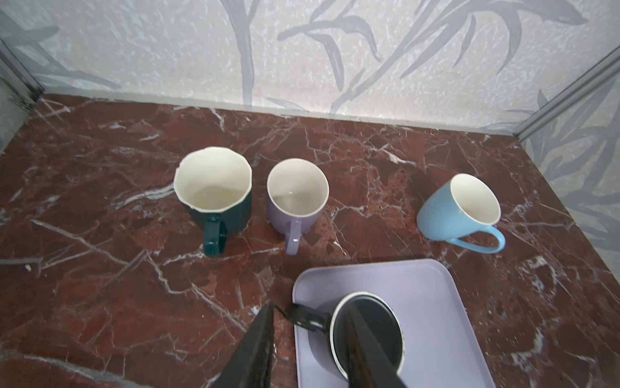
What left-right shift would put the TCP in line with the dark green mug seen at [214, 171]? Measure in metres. left: 0.121 m
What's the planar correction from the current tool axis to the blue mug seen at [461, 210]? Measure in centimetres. right: 22.4 cm, down: 7.7 cm
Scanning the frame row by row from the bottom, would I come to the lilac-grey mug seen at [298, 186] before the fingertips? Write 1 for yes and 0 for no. 0
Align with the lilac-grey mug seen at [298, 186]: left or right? left
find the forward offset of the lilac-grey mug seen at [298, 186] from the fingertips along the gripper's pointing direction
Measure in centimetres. 26.2 cm
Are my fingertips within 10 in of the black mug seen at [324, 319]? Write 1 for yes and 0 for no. 1
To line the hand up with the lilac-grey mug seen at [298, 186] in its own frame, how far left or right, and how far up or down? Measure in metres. left: 0.017 m, down: 0.065 m
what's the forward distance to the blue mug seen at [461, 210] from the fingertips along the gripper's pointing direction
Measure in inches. 8.2 in
